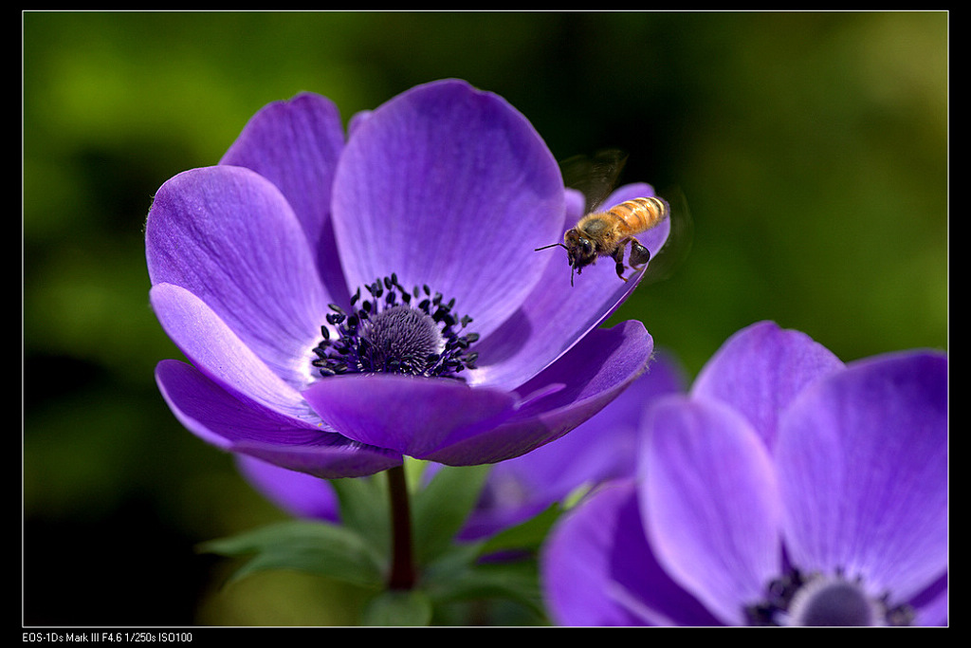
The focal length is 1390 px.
The picture puts the flower center disc at x=395, y=334 at a depth of 172 millimetres.
The depth of the purple flower at bottom right at x=771, y=499 is 146 millimetres.
The distance from the green leaf at x=304, y=551 to the purple petal at x=448, y=199 is 47 millimetres.
Of the two, the purple petal at x=448, y=199 and the spot at pixel x=858, y=480, the one nearest the camera is the spot at pixel x=858, y=480.
